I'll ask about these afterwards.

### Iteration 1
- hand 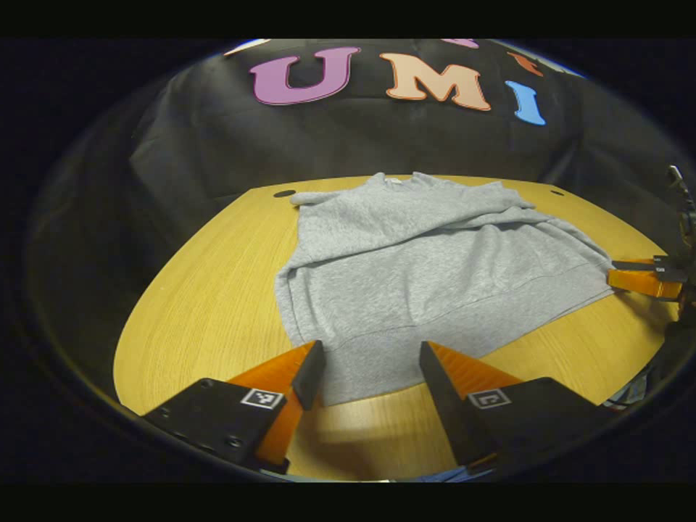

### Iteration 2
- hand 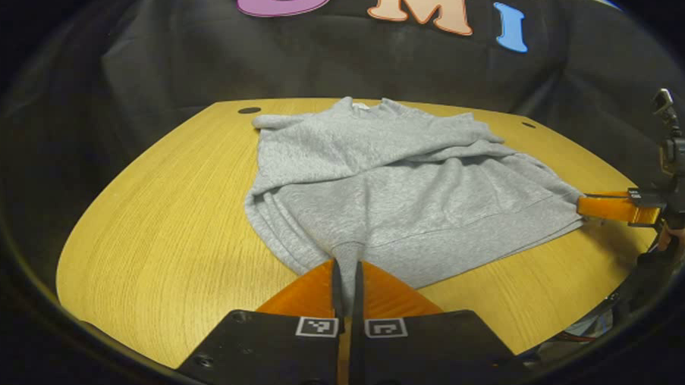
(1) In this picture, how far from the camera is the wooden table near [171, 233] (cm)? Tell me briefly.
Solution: That's 18.6 cm.
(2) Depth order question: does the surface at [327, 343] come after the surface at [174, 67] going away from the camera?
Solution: No
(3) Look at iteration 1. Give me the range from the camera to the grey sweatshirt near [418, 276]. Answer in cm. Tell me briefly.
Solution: I'd say 21.6 cm.
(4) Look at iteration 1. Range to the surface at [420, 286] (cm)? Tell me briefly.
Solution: I'd say 20.5 cm.
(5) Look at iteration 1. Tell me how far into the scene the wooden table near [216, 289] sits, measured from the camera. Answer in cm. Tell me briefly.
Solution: Its depth is about 23.3 cm.
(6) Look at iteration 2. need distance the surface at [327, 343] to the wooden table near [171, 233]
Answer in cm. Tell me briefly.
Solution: 19.8 cm or so.
